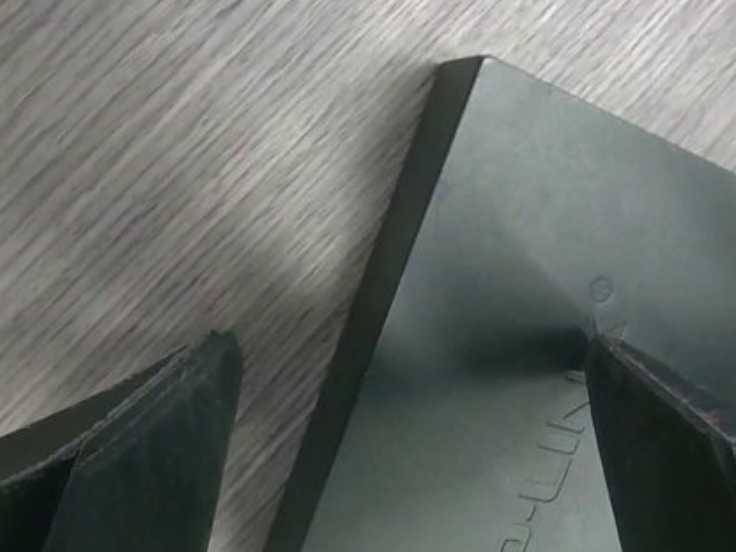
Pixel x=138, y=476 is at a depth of 9.9 cm.
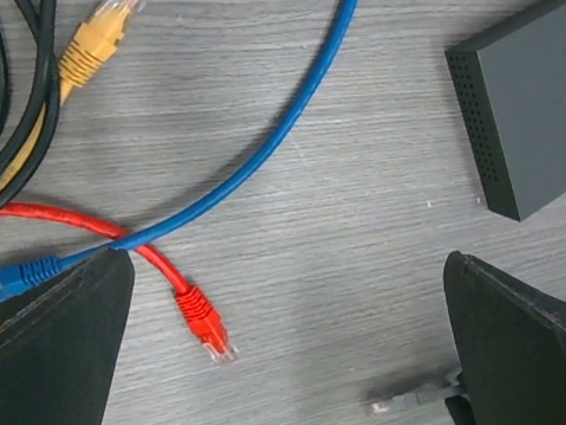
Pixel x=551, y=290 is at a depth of 35.3 cm.
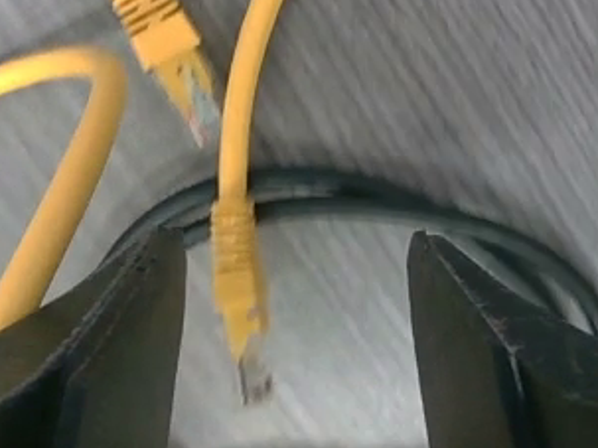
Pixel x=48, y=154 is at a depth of 18.3 cm.
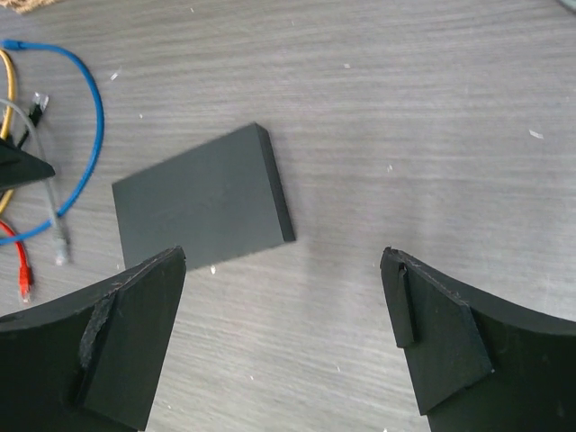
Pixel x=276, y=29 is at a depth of 30.7 cm.
